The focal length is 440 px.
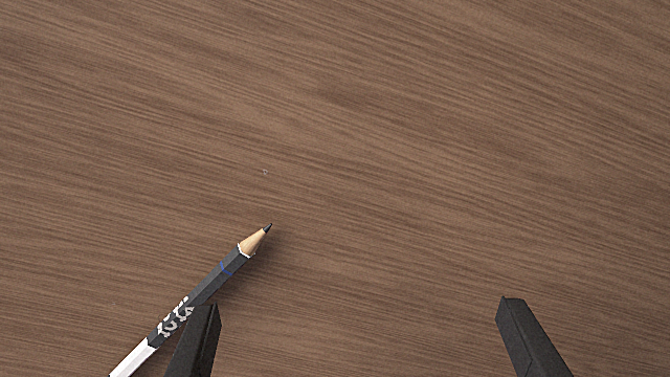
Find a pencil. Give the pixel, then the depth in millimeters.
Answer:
[190, 302], 186 millimeters

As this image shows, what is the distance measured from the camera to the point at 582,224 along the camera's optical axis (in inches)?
6.95

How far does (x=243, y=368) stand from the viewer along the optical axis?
22.3 centimetres

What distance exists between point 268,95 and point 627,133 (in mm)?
125

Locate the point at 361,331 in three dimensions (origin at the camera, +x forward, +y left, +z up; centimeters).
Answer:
(20.9, -1.3, -6.7)

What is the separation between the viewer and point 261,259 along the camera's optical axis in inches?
7.22

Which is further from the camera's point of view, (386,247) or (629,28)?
(386,247)

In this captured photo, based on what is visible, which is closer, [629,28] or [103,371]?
[629,28]

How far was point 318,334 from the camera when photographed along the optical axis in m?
0.210

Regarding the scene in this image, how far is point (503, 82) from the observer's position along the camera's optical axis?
0.144 m

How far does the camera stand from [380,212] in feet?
0.562

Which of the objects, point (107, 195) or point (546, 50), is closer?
point (546, 50)

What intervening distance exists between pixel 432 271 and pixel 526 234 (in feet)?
0.133

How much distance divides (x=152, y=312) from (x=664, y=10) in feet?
0.727

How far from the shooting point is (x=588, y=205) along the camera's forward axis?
0.171 meters

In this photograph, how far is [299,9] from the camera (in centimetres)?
13.1

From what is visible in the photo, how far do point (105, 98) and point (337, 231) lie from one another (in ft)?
0.310

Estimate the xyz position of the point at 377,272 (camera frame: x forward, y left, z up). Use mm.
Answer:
(189, -18, -36)
